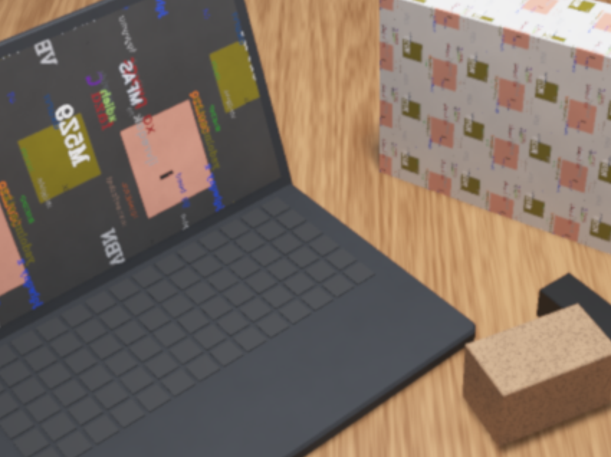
| the box at (538, 374) camera range | 69 cm |
| the laptop at (124, 269) camera depth | 82 cm |
| camera depth of the spot at pixel (413, 157) | 89 cm |
| the spot at pixel (273, 62) → the laptop at (124, 269) length | 30 cm |
| straight-line distance the spot at pixel (450, 305) to the box at (538, 374) | 11 cm |
